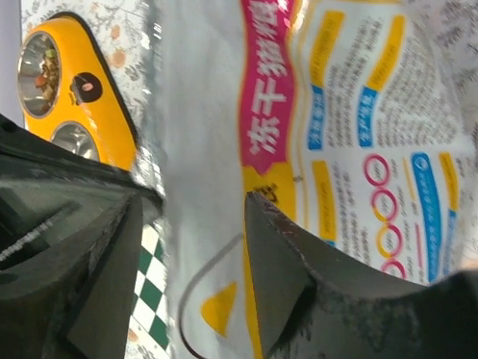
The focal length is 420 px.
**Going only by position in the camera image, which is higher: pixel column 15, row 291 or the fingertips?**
the fingertips

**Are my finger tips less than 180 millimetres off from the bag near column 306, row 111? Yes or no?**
yes

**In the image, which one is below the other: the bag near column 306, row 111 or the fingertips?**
the fingertips

